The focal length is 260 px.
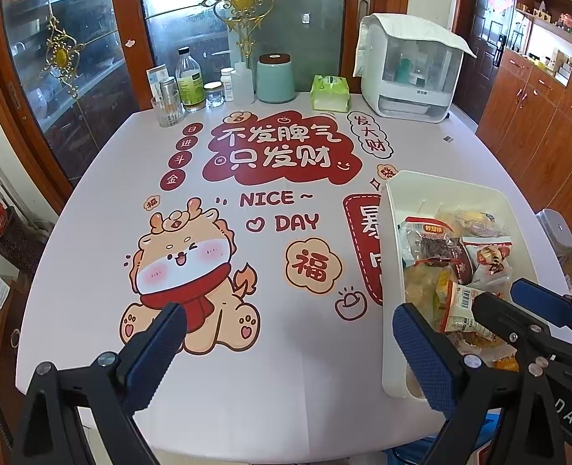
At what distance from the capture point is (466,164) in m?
0.517

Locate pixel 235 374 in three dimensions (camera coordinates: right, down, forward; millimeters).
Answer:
(-60, 169, 272)

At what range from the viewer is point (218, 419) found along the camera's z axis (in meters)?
0.237

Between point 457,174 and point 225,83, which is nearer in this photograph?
point 457,174

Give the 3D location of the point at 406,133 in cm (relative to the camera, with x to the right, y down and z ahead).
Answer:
(31.1, -25.8, 58.4)

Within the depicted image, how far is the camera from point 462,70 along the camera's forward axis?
2.143 meters

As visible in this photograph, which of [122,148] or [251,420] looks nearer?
[251,420]

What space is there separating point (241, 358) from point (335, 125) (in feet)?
1.794

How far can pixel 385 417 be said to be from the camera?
0.232 metres

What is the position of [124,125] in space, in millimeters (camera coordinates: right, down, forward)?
(-521, -344, 663)

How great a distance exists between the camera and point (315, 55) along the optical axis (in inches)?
26.15

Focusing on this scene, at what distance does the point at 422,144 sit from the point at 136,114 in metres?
0.884

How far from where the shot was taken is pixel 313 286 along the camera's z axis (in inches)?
13.46

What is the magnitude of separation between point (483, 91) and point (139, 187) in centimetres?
323.7

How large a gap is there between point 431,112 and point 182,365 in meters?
0.828

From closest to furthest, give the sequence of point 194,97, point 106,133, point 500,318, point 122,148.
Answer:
point 500,318, point 122,148, point 194,97, point 106,133

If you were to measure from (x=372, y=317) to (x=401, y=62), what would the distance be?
1.950ft

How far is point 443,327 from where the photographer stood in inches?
10.01

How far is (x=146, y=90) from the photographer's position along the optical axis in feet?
2.162

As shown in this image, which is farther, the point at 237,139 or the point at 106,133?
the point at 106,133

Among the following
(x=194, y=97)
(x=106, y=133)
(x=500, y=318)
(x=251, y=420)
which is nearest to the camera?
(x=500, y=318)

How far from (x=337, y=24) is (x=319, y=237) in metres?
0.664

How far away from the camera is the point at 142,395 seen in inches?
2.52
